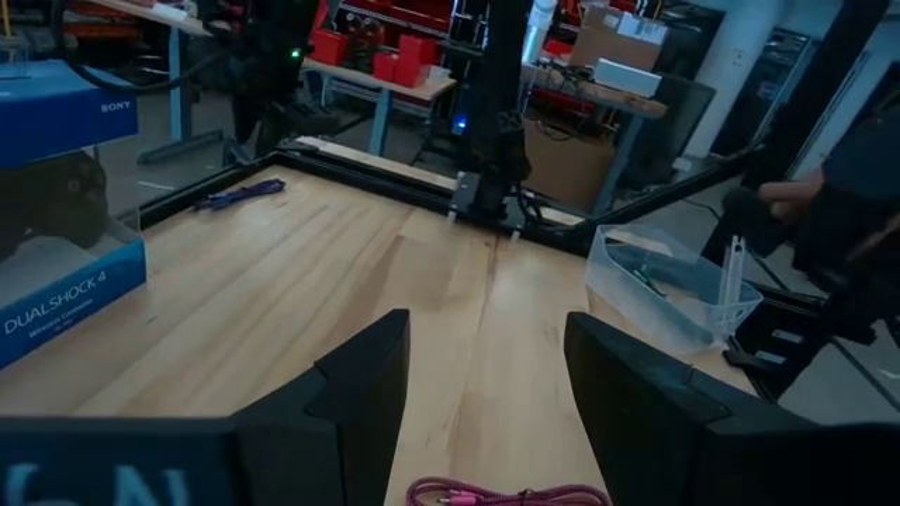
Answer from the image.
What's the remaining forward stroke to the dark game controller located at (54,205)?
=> roughly 0.213 meters
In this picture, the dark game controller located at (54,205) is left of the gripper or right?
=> left
